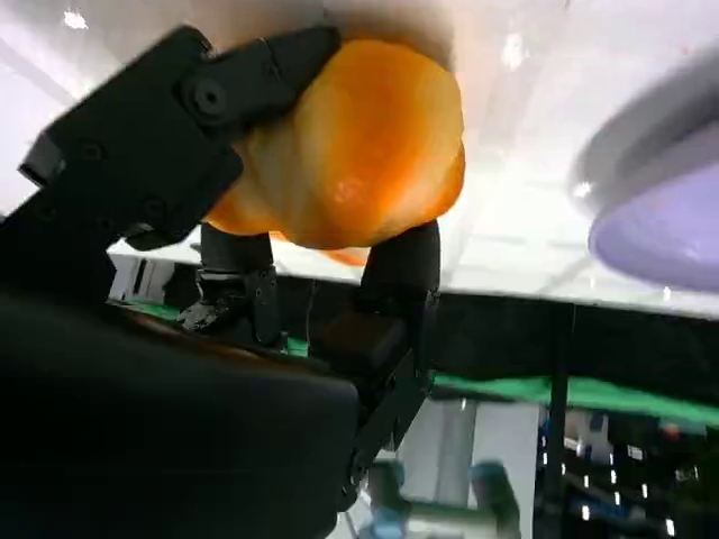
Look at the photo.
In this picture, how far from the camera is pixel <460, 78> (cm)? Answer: Approx. 13.3 centimetres
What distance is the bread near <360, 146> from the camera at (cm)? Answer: Approx. 10.1 centimetres
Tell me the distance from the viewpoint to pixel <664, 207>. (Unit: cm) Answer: Approx. 18.1 centimetres
